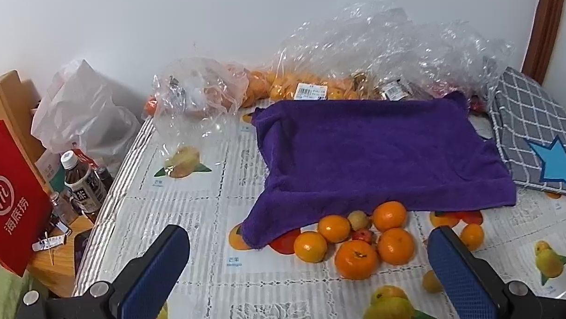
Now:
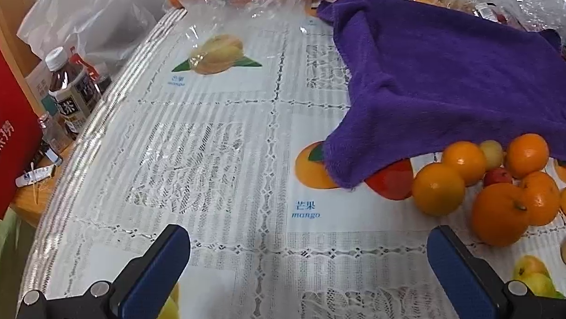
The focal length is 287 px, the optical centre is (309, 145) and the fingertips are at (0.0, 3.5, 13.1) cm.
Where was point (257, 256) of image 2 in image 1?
[208, 287]
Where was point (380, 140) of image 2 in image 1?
[277, 219]
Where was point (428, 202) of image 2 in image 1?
[304, 255]
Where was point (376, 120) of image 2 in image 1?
[270, 209]
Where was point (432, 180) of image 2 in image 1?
[305, 243]
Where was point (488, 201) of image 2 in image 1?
[340, 252]
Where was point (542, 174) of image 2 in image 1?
[397, 229]
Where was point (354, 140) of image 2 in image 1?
[257, 222]
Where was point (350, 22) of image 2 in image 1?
[269, 132]
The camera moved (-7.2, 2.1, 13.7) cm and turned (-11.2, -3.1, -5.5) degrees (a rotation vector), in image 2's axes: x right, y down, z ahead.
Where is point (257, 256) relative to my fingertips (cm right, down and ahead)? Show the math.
Match in image 1: (208, 287)
Lens distortion: too large to triangulate
Depth ≈ 15.0 cm
Right of the camera ≈ -2.9 cm
Down from the camera ≈ 6.2 cm
Offset = (right, down, depth) - fingertips = (-2.9, 6.2, 15.0) - (0.0, 3.5, 13.1) = (-2.9, 2.7, 1.9) cm
If I closed now, would that point be between the fingertips? no
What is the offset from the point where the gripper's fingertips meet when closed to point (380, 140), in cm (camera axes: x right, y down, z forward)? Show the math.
Match in image 1: (277, 219)
Lens distortion: small
With the camera's turn undone = (277, 219) rotated by (11.2, 3.1, 5.5) degrees = (289, 159)
Shift in x = 289 - 380 = -91 px
Pixels from centre = 289 - 309 = -20 px
Depth = (focal length * move right - pixels from centre * move ahead) / shift = (287 * (-7.2) - (-20) * 13.7) / (-91) = (-2066.4 - (-274)) / (-91) = -1792.4 / (-91) = 19.7 cm
Right of the camera = (x - centre x) * depth / focal length = (380 - 309) * 19.7 / 287 = 4.9 cm
Down from the camera = (y - centre y) * depth / focal length = (140 - 145) * 19.7 / 287 = -0.3 cm
Offset = (right, down, depth) - fingertips = (4.9, -0.3, 19.7) - (0.0, 3.5, 13.1) = (4.9, -3.8, 6.6) cm
If I closed now, would that point be between the fingertips? no
